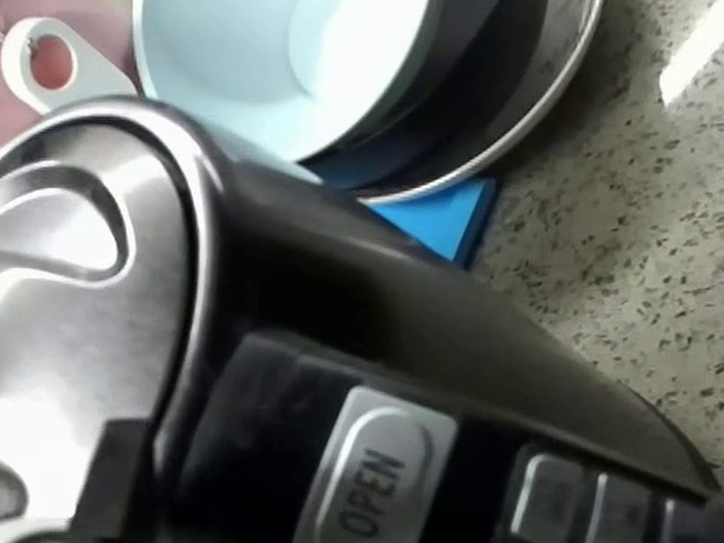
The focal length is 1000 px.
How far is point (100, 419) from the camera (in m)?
0.168
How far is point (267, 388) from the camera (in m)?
0.156
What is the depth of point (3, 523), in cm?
17.5
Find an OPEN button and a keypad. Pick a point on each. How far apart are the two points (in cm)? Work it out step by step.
OPEN button: at (377, 498), depth ≈ 14.9 cm
Keypad: at (547, 498), depth ≈ 14.7 cm
Gap in the image plane ≈ 2.5 cm
Depth gap = 14.9 - 14.7 = 0.2 cm
Total distance = √(gap in the image plane² + depth gap²) = √(2.5² + 0.2²) = 2.5 cm
